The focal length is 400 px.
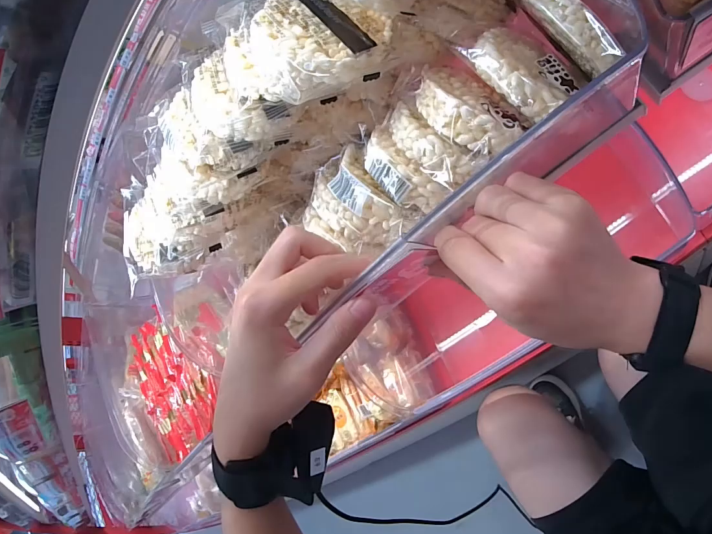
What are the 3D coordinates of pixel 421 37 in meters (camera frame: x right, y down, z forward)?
(0.031, -0.143, 0.217)

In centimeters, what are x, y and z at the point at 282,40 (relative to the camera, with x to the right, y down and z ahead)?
(-4.5, -11.3, 17.8)

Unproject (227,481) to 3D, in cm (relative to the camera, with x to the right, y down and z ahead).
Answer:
(-8.6, 12.3, 20.7)

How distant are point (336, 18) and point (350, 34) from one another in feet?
0.054

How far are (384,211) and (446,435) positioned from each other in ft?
2.506

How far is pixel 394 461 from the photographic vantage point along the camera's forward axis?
0.897 metres

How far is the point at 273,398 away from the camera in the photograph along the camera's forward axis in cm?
20.1

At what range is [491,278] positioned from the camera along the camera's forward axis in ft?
0.548

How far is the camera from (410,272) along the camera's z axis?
0.228m

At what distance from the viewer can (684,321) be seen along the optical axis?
0.494 ft

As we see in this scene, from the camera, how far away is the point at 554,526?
1.114 ft

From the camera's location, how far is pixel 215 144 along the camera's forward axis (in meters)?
0.226

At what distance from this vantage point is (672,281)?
0.516 feet

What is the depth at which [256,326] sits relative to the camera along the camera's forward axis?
19.8 cm
